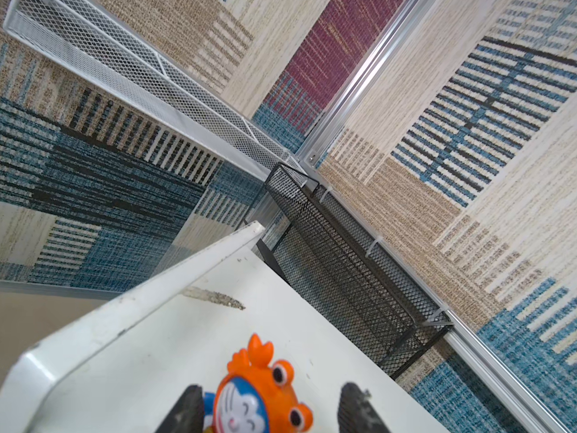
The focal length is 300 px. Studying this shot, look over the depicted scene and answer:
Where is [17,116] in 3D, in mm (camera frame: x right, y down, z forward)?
(-357, -122, 383)

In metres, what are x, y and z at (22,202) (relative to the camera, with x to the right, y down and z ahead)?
(-0.407, -0.019, 0.440)

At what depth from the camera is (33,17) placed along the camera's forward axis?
296 millimetres

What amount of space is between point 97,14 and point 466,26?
0.550 metres

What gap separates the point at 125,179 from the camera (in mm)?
504

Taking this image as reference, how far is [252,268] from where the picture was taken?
0.806 feet

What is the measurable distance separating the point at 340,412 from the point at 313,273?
514mm

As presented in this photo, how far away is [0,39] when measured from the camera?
1.113 ft

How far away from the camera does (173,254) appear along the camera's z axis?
0.656 metres

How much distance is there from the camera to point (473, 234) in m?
0.449

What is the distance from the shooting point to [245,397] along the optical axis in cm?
8.9

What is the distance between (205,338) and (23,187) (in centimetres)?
46.0

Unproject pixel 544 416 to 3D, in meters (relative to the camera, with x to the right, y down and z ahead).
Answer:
(0.270, 0.200, 0.326)

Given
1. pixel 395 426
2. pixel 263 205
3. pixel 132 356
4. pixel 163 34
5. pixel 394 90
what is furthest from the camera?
pixel 263 205

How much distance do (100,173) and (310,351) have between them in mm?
446

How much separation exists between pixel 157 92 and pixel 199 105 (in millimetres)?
60

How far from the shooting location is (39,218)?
0.465m

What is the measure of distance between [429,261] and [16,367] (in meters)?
0.498

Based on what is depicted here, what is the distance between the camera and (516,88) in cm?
45.9

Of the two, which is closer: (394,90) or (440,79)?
(440,79)

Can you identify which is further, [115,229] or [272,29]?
[115,229]

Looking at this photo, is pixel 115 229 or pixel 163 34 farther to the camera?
pixel 115 229

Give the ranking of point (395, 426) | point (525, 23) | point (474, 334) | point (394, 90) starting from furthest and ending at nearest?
point (394, 90) → point (525, 23) → point (474, 334) → point (395, 426)
